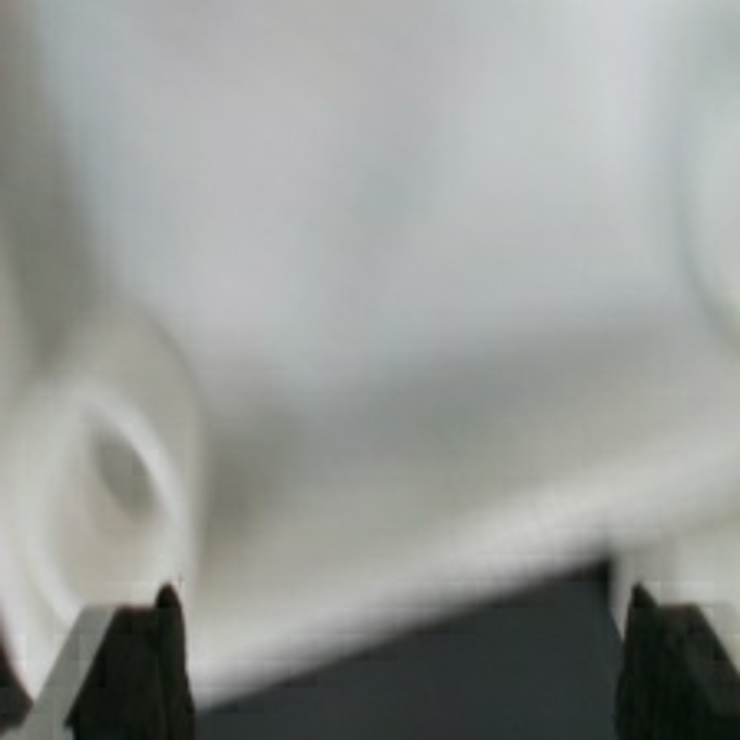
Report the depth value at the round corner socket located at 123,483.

14.0 cm

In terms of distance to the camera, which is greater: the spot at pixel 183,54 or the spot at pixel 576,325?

the spot at pixel 576,325

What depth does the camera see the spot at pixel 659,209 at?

14.1 cm

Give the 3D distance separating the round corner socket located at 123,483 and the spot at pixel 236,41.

7.2 cm

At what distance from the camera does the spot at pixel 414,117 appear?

13.0 cm

